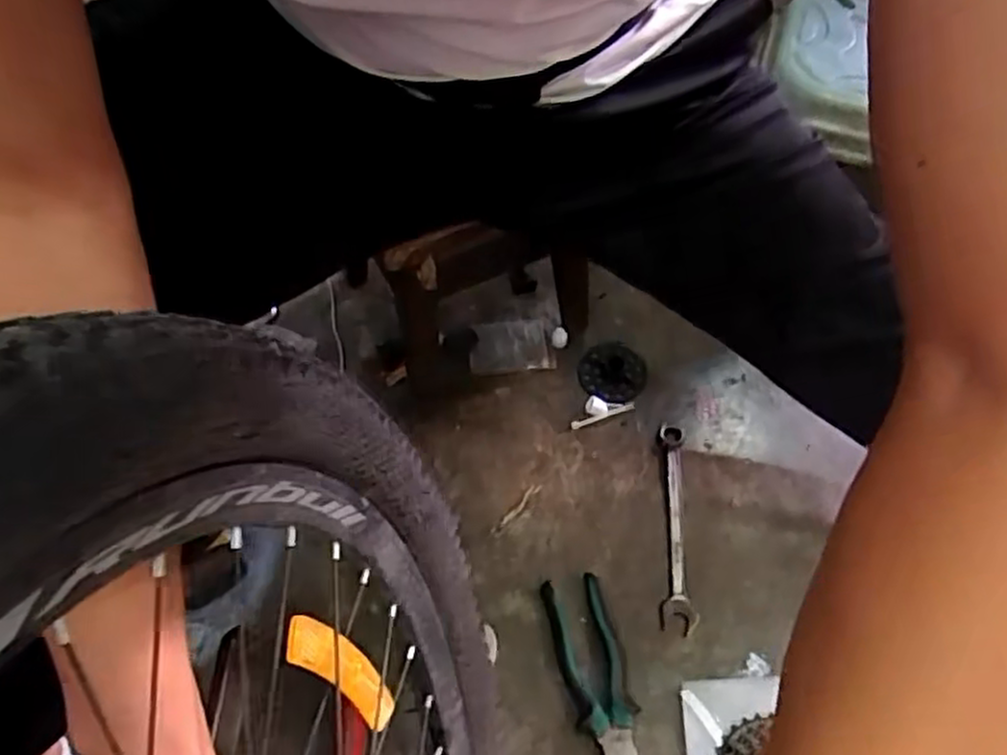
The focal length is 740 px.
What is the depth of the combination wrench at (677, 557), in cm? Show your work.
Edges: (679, 427), (683, 634)
True size across the line of sight ≈ 20.7 cm
Size in pixels = √((683 − 679)² + (634 − 427)²) = 207 px
Depth = focal length × true size ÷ size in pixels = 740 × 20.7 ÷ 207 = 74.0 cm
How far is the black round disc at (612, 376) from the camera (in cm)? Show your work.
Edges: (577, 372), (647, 372)
True size across the line of sight ≈ 8.0 cm
Size in pixels = 647 − 577 = 70 px
Depth = focal length × true size ÷ size in pixels = 740 × 8.0 ÷ 70 = 84.6 cm
